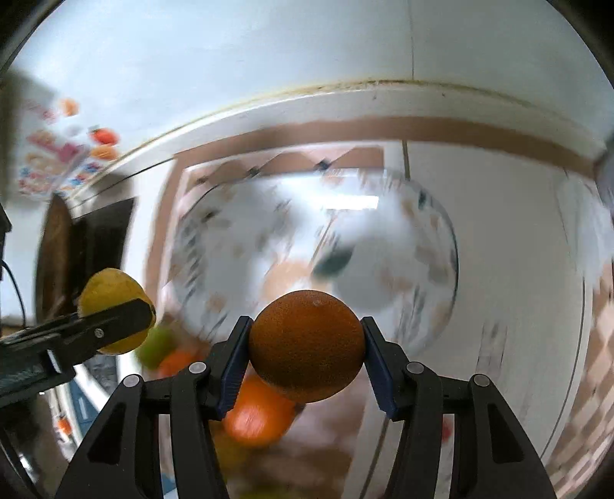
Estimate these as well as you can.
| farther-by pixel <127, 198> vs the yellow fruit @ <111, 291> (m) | 0.258 |
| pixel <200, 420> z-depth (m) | 0.047 |
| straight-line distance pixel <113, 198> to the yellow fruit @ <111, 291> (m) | 0.460 |
